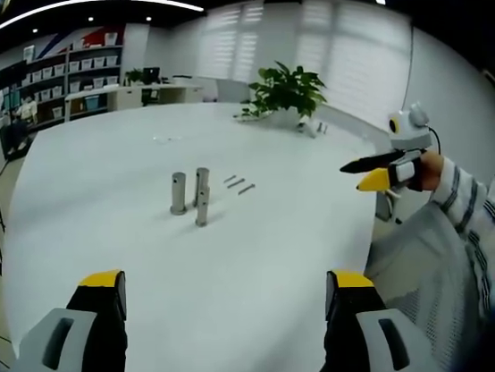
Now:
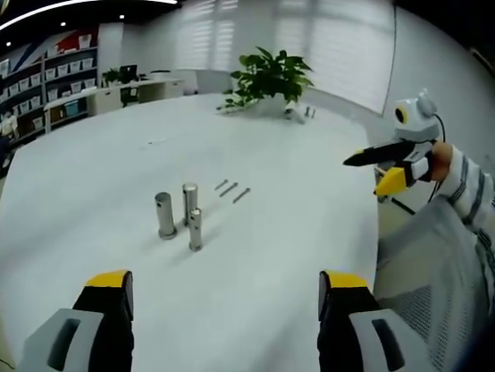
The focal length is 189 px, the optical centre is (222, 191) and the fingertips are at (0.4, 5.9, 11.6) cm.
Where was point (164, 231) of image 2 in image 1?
[176, 207]
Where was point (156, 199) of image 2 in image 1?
[173, 176]
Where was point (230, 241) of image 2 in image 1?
[233, 223]
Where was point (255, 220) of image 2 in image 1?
[256, 210]
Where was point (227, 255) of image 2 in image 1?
[228, 233]
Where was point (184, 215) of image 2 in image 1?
[194, 197]
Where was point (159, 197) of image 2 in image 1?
[175, 175]
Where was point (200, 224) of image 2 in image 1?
[207, 203]
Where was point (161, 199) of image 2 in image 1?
[177, 176]
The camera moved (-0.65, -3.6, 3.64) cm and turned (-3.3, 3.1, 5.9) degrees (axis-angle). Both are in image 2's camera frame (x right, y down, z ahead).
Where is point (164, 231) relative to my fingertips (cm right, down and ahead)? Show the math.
In image 1: (176, 207)
Lens distortion: small
Without the rotation = (176, 207) rotated by (3.3, -3.1, -5.9) degrees = (167, 201)
Parallax in y = 201 − 231 = -30 px
Pixels from centre = 201 − 191 = 10 px
Depth = (focal length × move down − pixels from centre × move ahead) / parallax = (189 × (-3.6) − 10 × 3.64) / (-30) = (-680.4 − 36.4) / (-30) = -716.8 / (-30) = 23.9 cm
Right of the camera ≈ -7.6 cm
Down from the camera ≈ 5.3 cm
From the fingertips = (right, down, depth) − fingertips = (-7.6, 5.3, 23.9) − (0.4, 5.9, 11.6) = (-8.0, -0.6, 12.3) cm
Between the fingers? no
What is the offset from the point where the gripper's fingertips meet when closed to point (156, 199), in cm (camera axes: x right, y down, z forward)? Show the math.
In image 1: (173, 176)
Lens distortion: small
Without the rotation = (173, 176) rotated by (3.3, -3.1, -5.9) degrees = (160, 170)
Parallax in y = 170 − 199 = -29 px
Pixels from centre = 170 − 191 = -21 px
Depth = (focal length × move down − pixels from centre × move ahead) / parallax = (189 × (-3.6) − (-21) × 3.64) / (-29) = (-680.4 − (-76.44)) / (-29) = -603.96 / (-29) = 20.8 cm
Right of the camera ≈ -7.5 cm
Down from the camera ≈ 1.0 cm
From the fingertips = (right, down, depth) − fingertips = (-7.5, 1.0, 20.8) − (0.4, 5.9, 11.6) = (-7.9, -4.9, 9.2) cm
Between the fingers? no
